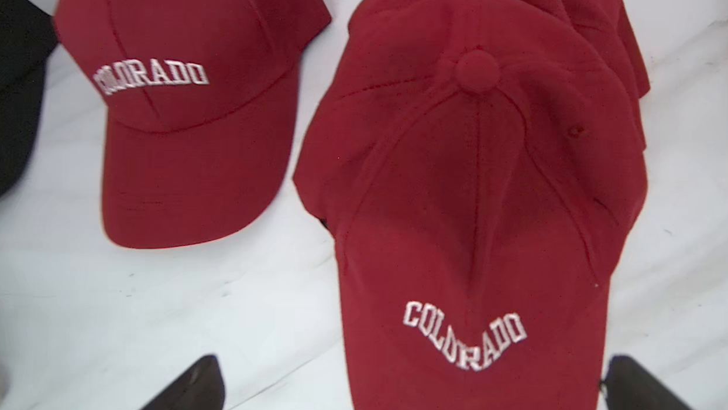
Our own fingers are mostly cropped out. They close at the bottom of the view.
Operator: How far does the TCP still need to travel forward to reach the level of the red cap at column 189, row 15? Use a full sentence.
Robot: The forward offset of the red cap at column 189, row 15 from the gripper's fingertips along the tool axis is 7.5 in.
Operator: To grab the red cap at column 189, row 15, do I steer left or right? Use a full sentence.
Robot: With respect to the fingers, the red cap at column 189, row 15 is located on the left.
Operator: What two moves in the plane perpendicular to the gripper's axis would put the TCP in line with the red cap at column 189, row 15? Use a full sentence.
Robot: Aligning the claw with the red cap at column 189, row 15 in gripper coordinates takes 5.5 in to the left and 2.1 in up.
